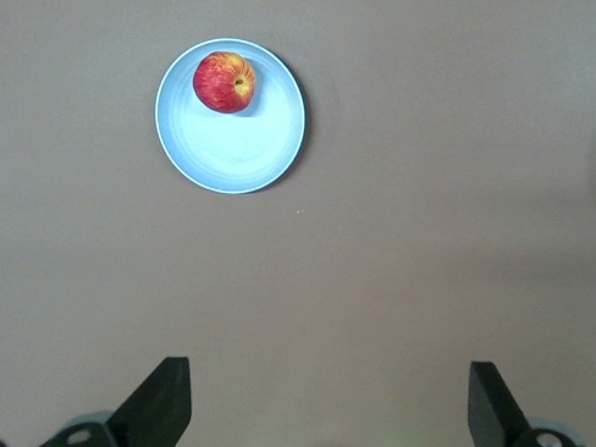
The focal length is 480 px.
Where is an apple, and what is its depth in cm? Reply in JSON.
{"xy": [224, 79], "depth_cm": 56.7}
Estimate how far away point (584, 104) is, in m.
0.608
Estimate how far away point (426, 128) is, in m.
0.625
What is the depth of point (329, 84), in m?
0.622
